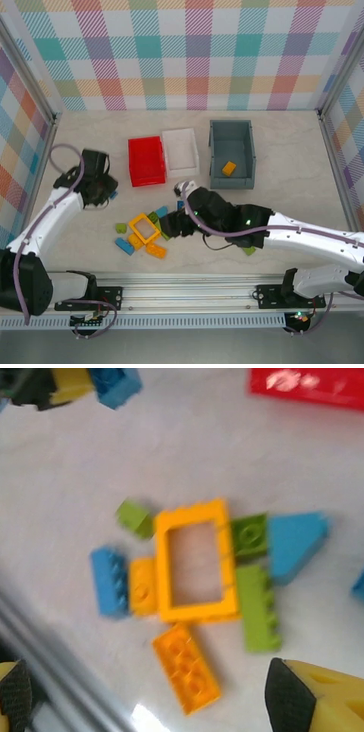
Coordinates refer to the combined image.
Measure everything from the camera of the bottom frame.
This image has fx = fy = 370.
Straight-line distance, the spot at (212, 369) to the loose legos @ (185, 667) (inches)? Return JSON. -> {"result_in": 12.3}
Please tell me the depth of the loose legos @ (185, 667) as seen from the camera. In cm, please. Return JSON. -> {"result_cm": 30.0}
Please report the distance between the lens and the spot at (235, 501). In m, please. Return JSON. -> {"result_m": 0.348}
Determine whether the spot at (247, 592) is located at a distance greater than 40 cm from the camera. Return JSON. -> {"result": false}
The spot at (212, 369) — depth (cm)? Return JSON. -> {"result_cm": 40.9}
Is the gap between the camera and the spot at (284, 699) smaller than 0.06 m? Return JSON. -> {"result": false}
